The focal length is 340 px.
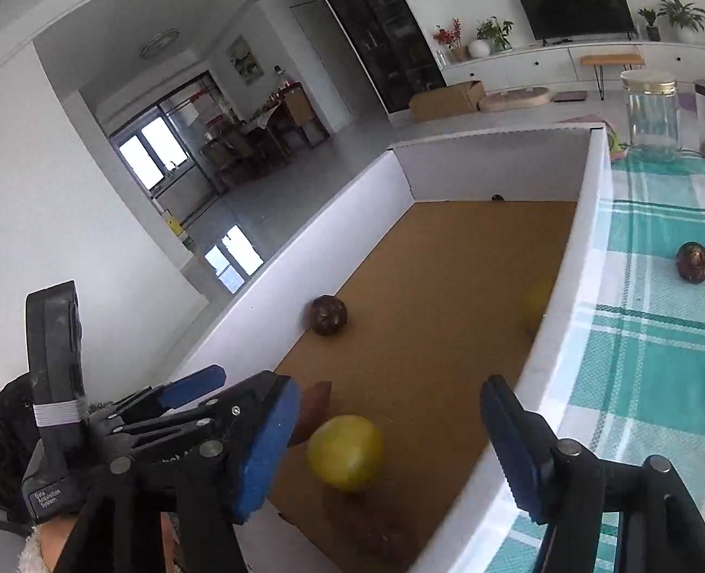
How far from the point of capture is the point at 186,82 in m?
4.04

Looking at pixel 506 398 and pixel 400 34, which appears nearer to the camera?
pixel 506 398

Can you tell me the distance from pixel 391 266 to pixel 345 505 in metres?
0.27

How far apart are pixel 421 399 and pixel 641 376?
0.576 feet

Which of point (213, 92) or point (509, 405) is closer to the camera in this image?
point (509, 405)

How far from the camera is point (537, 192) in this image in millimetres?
347

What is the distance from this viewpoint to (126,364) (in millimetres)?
1692

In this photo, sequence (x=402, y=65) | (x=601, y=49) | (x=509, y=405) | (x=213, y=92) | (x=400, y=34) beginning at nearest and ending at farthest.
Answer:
1. (x=509, y=405)
2. (x=601, y=49)
3. (x=400, y=34)
4. (x=402, y=65)
5. (x=213, y=92)

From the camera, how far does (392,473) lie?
0.707 feet

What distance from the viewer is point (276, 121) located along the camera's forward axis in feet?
12.23

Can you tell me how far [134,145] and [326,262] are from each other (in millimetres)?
5193

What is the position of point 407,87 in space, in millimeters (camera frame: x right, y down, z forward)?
(485, -1940, 2815)

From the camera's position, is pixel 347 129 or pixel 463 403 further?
pixel 347 129

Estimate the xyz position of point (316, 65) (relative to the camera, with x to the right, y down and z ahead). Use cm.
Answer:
(-54.7, -286.2, 365.2)

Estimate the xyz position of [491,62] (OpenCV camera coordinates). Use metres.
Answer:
(1.074, -1.842, 2.111)

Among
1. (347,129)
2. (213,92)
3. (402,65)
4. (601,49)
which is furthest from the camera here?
(213,92)

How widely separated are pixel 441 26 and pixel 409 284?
298.9 centimetres

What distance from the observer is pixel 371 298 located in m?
0.37

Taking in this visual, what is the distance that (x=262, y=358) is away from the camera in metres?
0.36

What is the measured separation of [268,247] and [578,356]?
7.464 feet

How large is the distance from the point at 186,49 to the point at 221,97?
3.586 ft

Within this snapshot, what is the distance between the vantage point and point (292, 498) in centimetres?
23.6

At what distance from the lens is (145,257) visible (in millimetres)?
1709
